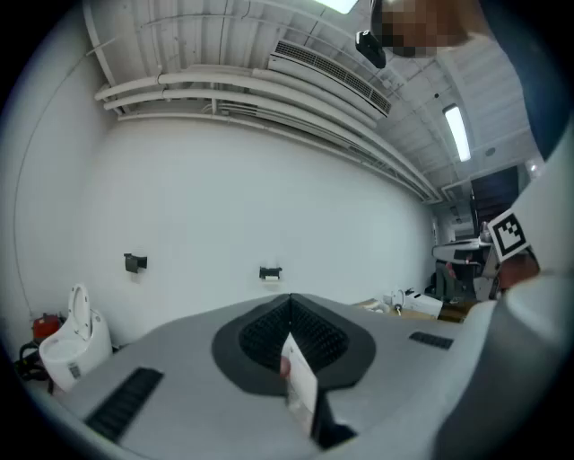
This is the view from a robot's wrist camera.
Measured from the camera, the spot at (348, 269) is 52 inches away.
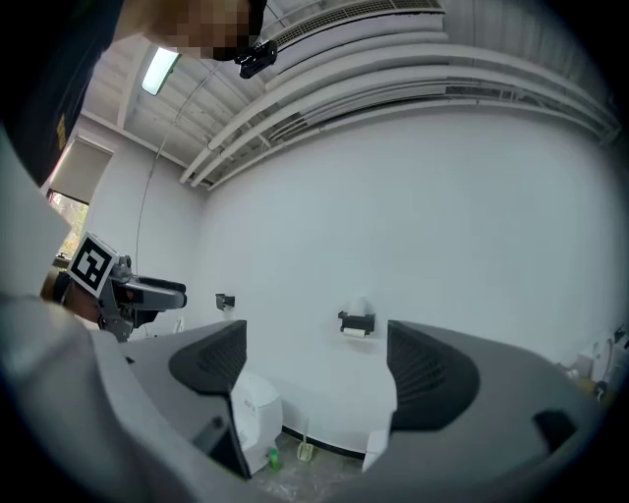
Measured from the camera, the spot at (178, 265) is 62 inches away.
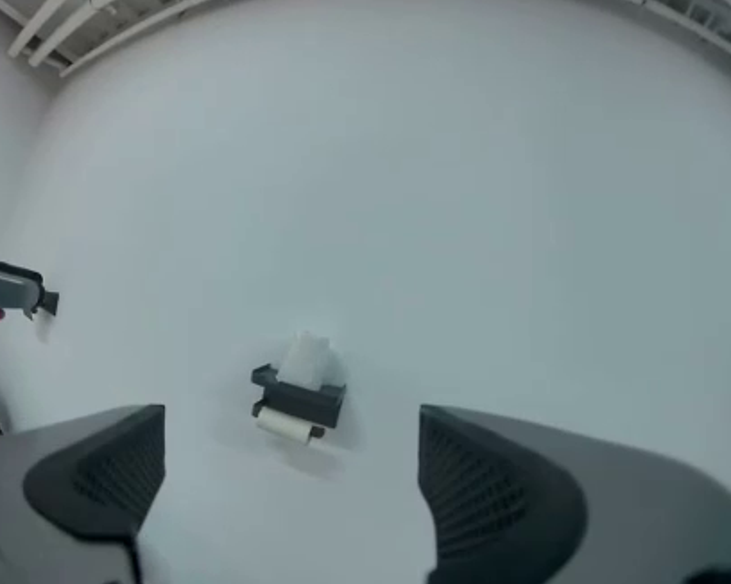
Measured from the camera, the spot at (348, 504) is 19 inches away.
